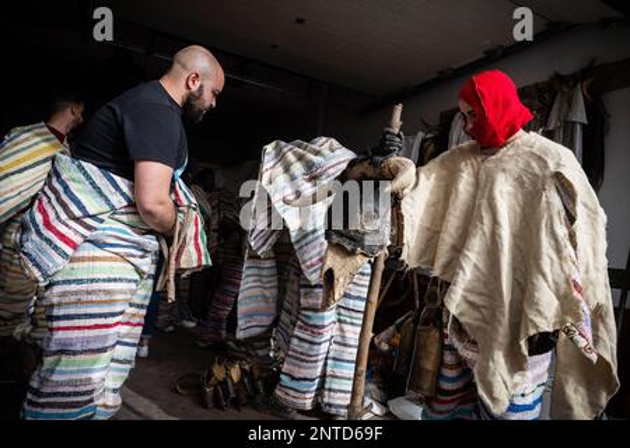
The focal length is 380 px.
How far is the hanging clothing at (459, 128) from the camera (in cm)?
405.1
